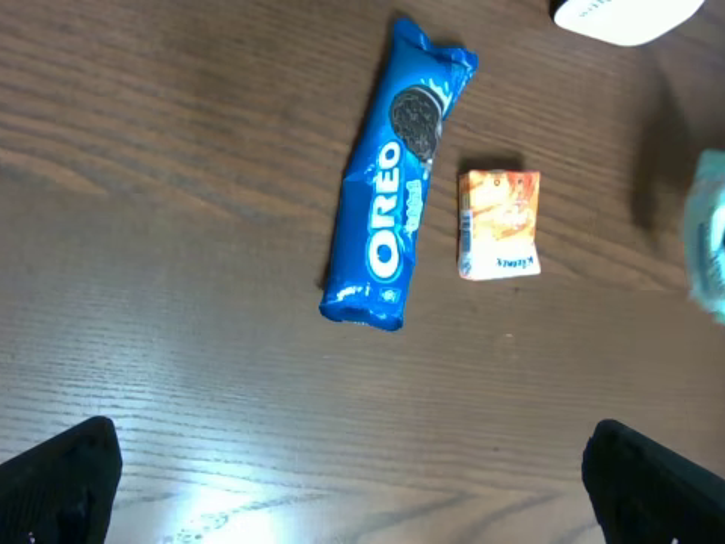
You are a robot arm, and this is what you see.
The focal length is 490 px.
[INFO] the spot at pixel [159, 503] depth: 0.311m
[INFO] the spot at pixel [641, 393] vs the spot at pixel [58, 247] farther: the spot at pixel [641, 393]
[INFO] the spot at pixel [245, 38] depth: 0.304m
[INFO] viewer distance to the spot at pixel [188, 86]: 0.296m
